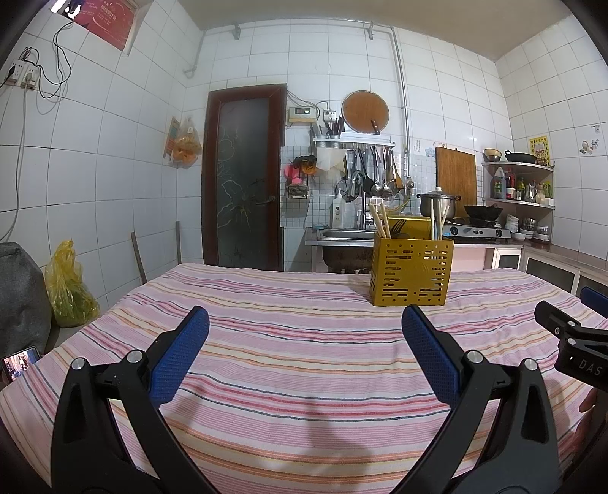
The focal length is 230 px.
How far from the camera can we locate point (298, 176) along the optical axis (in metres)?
1.62

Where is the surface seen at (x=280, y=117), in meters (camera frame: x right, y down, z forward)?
(-0.178, -0.938, 1.590)

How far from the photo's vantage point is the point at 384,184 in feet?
5.14

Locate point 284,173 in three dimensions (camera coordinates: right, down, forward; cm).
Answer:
(-13.9, -50.1, 165.2)

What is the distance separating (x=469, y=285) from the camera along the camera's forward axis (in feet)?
1.50

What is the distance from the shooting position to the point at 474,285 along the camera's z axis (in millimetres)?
450

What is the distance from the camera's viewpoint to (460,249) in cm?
117.3

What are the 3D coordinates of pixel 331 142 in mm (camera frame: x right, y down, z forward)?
(190, -698, 1535)

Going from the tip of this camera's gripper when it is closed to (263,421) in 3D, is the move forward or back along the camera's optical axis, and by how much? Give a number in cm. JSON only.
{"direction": "forward", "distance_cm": 3.0}

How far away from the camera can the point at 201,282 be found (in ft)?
1.58

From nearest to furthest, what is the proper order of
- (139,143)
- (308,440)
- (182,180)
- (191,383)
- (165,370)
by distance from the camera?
(165,370) → (308,440) → (191,383) → (139,143) → (182,180)

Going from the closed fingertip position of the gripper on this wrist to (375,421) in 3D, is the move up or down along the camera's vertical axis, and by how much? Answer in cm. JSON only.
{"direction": "down", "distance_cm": 12.7}

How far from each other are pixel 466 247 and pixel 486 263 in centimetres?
23.4

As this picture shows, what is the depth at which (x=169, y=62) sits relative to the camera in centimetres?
120.0

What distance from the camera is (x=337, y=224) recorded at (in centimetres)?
163.8

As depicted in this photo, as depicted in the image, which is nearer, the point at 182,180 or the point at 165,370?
the point at 165,370

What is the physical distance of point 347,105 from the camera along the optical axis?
1539mm

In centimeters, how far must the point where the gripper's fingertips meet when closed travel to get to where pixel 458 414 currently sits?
10.1

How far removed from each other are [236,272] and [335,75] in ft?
5.73

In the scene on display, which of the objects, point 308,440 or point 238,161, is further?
point 238,161

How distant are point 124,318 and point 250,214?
1.51m

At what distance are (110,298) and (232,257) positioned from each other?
1.02 metres

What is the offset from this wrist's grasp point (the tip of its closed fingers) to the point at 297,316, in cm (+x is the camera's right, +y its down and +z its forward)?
(-1.0, 8.6, 23.7)

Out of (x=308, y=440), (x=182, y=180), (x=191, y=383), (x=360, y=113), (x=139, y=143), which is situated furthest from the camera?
(x=182, y=180)

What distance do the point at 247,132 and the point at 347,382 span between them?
1798 millimetres

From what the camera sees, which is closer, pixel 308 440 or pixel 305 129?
pixel 308 440

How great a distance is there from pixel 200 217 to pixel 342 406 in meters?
1.82
